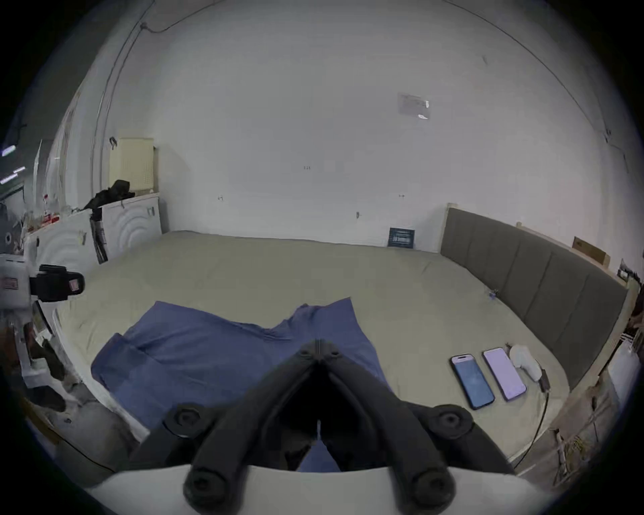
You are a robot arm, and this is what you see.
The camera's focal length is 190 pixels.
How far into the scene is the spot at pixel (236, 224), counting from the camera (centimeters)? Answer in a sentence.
The camera sees the spot at pixel (236, 224) at a depth of 128.5 cm.
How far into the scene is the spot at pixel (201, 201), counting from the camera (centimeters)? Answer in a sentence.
The camera sees the spot at pixel (201, 201) at a depth of 124.8 cm.
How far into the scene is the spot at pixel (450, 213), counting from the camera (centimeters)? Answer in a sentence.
The camera sees the spot at pixel (450, 213) at a depth of 100.8 cm.
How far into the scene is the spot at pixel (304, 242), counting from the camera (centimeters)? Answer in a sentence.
The camera sees the spot at pixel (304, 242) at a depth of 115.4 cm.
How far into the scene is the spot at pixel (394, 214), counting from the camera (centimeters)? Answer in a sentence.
The camera sees the spot at pixel (394, 214) at a depth of 117.0 cm.
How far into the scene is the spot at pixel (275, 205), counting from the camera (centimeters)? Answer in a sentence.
The camera sees the spot at pixel (275, 205) at a depth of 121.6 cm.
